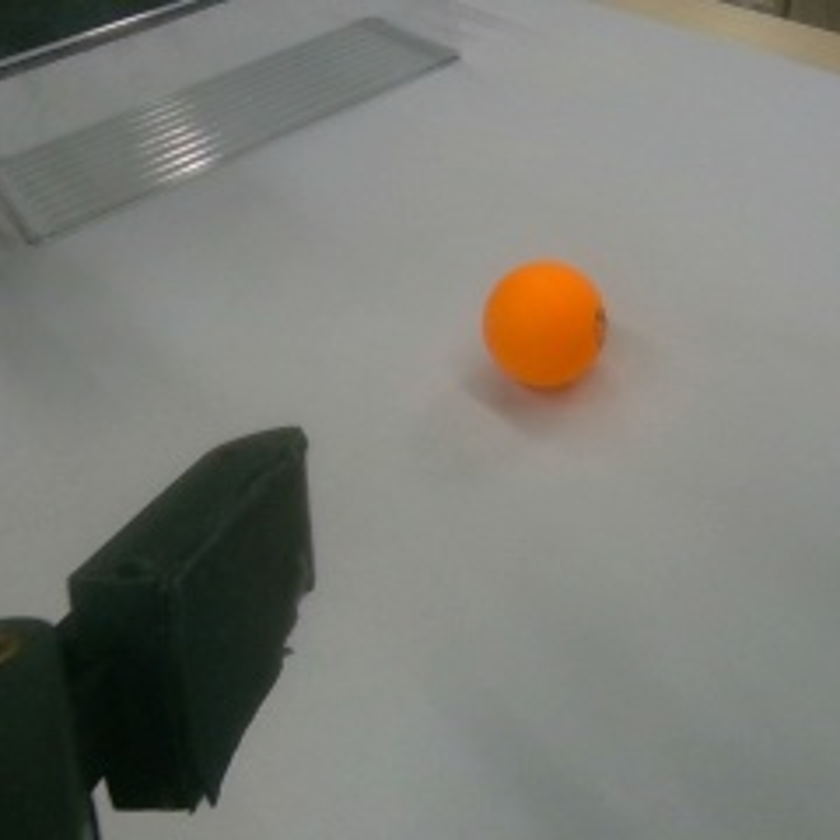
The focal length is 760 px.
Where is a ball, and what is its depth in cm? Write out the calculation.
Pixel: (547, 323)
Opposite edges: (542, 260), (542, 393)
Span in the image = 393 − 260 = 133 px
Actual span ≈ 4.2 cm
Distance = focal length × actual span ÷ span in the image = 760 × 4.2 ÷ 133 = 24.0 cm
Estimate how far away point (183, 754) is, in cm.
6.1
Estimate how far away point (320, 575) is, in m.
0.215
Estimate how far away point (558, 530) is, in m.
0.222
